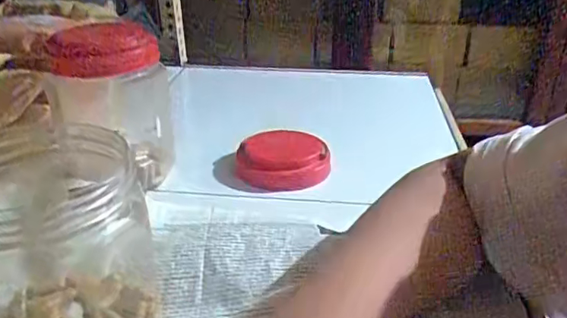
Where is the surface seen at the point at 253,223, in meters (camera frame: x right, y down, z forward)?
(-0.023, 0.050, 0.400)

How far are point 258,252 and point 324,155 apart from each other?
0.576 ft

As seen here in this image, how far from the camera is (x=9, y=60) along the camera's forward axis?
0.503 m

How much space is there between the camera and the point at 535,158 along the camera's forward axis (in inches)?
11.89

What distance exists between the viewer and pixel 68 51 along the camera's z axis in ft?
1.641

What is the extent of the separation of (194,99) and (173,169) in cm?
28.3

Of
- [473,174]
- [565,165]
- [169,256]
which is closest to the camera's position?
[565,165]

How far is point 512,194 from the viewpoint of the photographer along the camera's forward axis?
0.305 m

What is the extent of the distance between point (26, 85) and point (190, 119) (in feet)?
1.106

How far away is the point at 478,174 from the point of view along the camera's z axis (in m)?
0.327

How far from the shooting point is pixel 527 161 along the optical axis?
1.005 ft

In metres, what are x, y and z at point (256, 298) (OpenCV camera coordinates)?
(-0.018, 0.093, 0.340)

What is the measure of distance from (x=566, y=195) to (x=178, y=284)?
0.248 m

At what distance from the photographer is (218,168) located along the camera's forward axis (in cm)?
52.4

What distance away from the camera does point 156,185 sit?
498 mm

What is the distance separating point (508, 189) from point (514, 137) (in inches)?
1.62

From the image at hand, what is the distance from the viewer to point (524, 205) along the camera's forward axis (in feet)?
0.986

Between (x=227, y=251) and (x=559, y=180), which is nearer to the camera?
(x=559, y=180)

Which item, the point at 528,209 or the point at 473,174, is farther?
the point at 473,174

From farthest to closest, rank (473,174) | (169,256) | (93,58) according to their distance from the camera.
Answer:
(93,58) > (169,256) > (473,174)

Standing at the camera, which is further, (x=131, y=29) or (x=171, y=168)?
(x=171, y=168)

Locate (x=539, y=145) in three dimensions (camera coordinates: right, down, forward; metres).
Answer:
(0.152, -0.008, 0.304)
